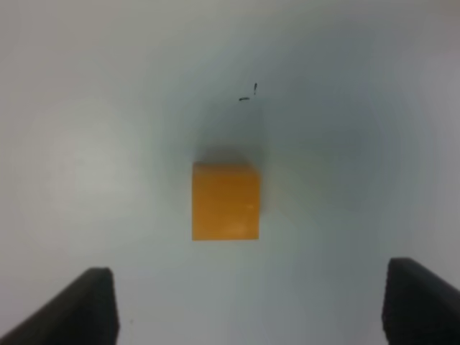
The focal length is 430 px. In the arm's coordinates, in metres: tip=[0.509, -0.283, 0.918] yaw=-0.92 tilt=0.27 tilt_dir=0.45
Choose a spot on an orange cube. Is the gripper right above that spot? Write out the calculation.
Orange cube: pixel (224, 202)
Where the gripper would land: (223, 200)
Error right in the picture ≈ 0.001 m
Error up in the picture ≈ -0.001 m
Picture right, in the arm's axes = (cos(yaw), sin(yaw)) = (cos(-0.92), sin(-0.92)) = (0.606, -0.796)
Picture up, in the arm's axes = (-sin(yaw), cos(yaw)) = (0.796, 0.606)
Move = error right × picture right + error up × picture up = 0.001 × (0.606, -0.796) + (-0.001) × (0.796, 0.606) = (0.000, -0.001) m
Goal = tip + move = (0.509, -0.283) + (0.000, -0.001) = (0.509, -0.284) m
Distance to move = √(0.000² + (-0.001)²) = 0.001 m
Lined up (within 0.02 m)? 0.001 < 0.02, so yes
